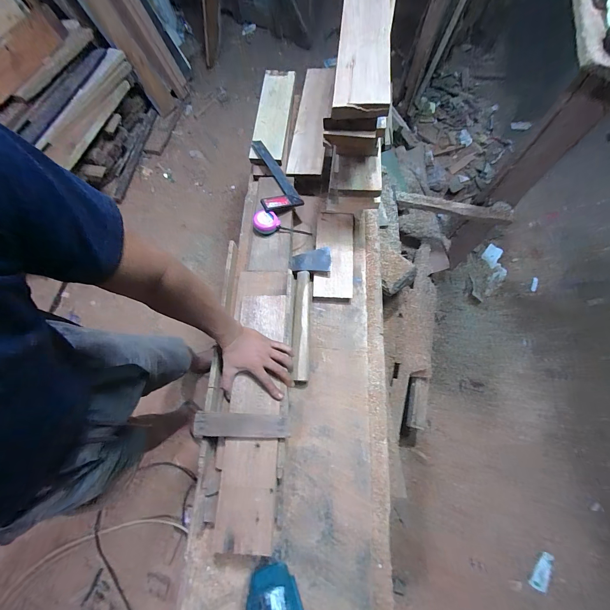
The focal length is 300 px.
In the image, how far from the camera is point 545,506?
4.508ft

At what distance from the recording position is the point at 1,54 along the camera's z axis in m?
1.40

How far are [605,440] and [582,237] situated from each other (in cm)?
114.7

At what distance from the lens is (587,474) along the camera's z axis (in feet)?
4.60

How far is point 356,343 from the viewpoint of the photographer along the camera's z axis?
2.504 ft

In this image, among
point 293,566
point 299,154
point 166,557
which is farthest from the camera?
point 166,557

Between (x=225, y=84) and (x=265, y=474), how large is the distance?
2533mm

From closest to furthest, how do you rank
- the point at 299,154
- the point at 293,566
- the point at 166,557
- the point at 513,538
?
the point at 293,566 < the point at 299,154 < the point at 166,557 < the point at 513,538

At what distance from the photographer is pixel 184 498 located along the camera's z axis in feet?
3.97

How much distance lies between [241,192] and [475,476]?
188.5cm

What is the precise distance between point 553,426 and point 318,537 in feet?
4.88

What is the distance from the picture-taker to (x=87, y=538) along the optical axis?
120.1 centimetres

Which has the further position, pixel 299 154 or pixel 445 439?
pixel 445 439

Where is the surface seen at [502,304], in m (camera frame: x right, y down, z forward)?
(1.101, -0.001, 1.650)

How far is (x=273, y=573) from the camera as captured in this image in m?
0.54

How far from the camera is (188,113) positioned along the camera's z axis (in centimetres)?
203.6

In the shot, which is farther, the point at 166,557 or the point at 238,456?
the point at 166,557

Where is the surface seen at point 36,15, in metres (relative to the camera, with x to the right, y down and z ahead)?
(-1.365, -1.472, 1.501)

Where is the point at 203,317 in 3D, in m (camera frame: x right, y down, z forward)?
(-0.178, 0.023, 0.521)

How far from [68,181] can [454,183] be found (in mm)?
1989

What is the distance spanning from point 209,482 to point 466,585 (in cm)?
134.8

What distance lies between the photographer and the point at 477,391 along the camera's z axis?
1.52m
